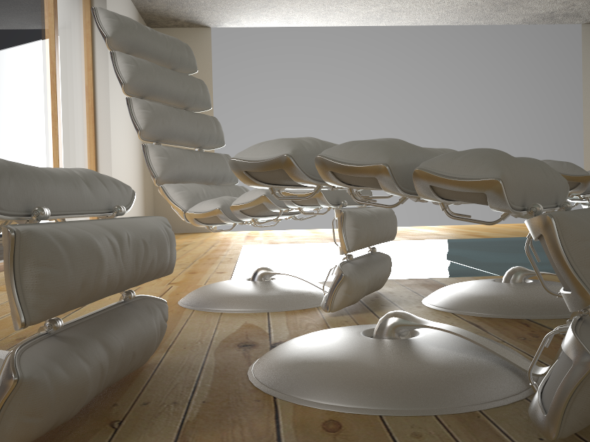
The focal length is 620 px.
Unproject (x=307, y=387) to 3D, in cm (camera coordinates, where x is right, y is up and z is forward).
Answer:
(2, -27, 102)

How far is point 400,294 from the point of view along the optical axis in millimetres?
2131

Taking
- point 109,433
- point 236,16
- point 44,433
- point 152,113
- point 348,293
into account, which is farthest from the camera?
point 236,16

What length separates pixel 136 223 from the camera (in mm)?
1096

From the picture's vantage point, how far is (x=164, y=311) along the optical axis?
1251mm

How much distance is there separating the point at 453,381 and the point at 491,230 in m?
5.51

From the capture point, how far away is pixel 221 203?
188 cm

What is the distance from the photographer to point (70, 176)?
1.05 m

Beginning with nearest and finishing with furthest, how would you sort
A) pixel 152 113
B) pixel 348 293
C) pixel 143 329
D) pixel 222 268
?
1. pixel 143 329
2. pixel 348 293
3. pixel 152 113
4. pixel 222 268

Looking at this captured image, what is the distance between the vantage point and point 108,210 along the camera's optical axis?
1156 millimetres

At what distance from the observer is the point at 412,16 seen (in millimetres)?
7211

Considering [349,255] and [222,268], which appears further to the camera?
[222,268]

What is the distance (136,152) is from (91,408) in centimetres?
571

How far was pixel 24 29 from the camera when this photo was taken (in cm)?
379

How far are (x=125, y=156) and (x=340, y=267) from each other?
4.58 meters

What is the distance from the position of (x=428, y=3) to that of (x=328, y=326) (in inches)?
233

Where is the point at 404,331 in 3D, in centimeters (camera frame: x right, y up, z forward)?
(20, -21, 116)

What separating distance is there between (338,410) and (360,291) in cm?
87

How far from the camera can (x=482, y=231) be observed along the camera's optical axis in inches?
242

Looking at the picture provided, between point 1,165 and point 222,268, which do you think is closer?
point 1,165

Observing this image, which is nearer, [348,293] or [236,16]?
[348,293]

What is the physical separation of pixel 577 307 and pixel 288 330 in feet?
2.93

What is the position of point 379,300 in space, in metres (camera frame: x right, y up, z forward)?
(0.27, -0.26, 2.02)
